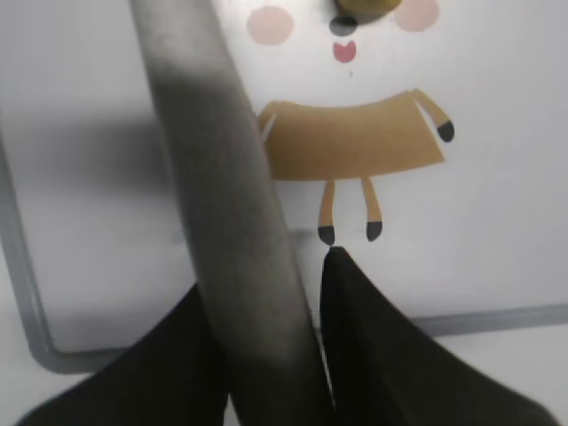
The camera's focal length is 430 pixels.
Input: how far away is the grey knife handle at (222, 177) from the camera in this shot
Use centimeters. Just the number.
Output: 8
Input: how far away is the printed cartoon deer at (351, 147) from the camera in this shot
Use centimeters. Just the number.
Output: 14
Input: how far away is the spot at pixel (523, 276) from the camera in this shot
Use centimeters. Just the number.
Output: 15
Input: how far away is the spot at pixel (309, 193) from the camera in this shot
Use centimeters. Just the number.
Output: 14
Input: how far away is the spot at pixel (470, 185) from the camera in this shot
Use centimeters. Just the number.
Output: 14
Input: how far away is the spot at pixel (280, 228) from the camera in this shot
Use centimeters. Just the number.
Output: 9
